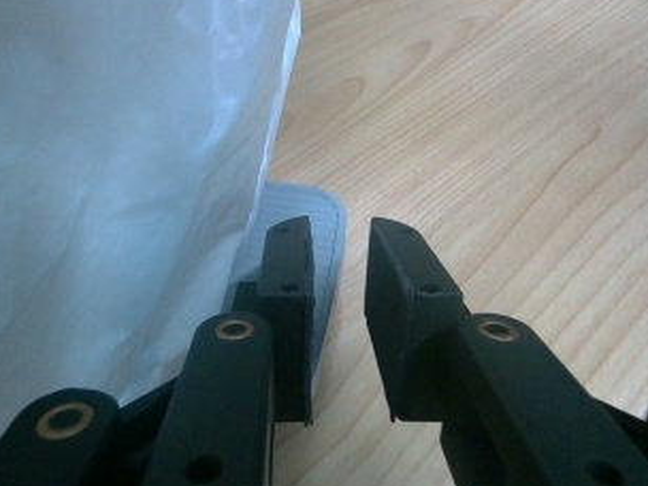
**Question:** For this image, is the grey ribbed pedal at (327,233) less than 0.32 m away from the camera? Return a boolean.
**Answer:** True

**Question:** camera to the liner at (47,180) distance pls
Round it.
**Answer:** 0.16 m.

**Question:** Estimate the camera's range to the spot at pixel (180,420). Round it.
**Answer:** 0.05 m.

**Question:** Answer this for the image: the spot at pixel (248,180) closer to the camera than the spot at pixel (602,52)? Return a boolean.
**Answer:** True

